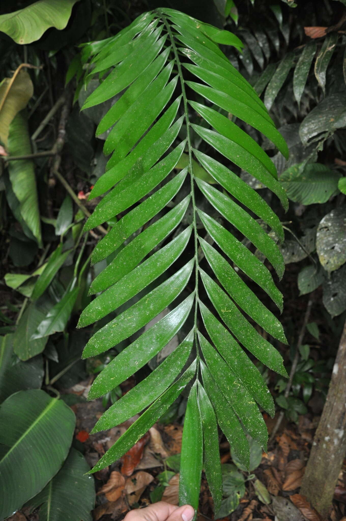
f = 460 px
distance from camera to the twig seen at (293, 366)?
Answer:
1212 mm
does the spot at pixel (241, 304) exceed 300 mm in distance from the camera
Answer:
yep
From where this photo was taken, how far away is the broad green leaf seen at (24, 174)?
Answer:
1149 mm
